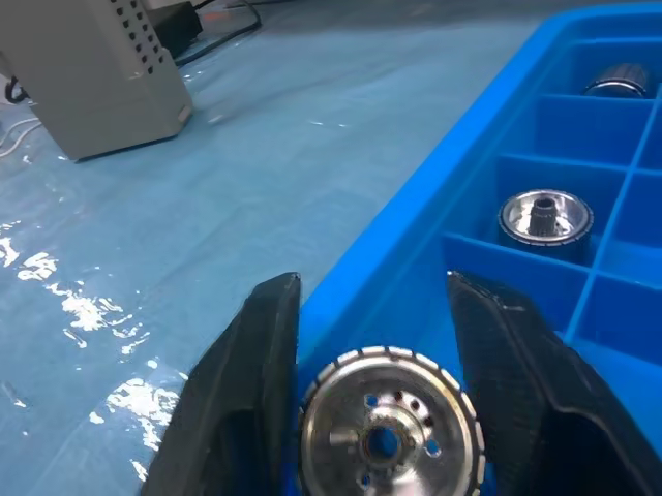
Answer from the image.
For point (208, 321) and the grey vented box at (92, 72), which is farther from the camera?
The grey vented box at (92, 72).

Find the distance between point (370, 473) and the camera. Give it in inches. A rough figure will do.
3 inches, roughly.

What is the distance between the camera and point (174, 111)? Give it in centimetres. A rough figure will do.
38 centimetres.

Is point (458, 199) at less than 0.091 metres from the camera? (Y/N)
N

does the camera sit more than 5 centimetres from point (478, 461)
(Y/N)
Y

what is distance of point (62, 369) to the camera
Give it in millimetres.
I'd say 197 millimetres.

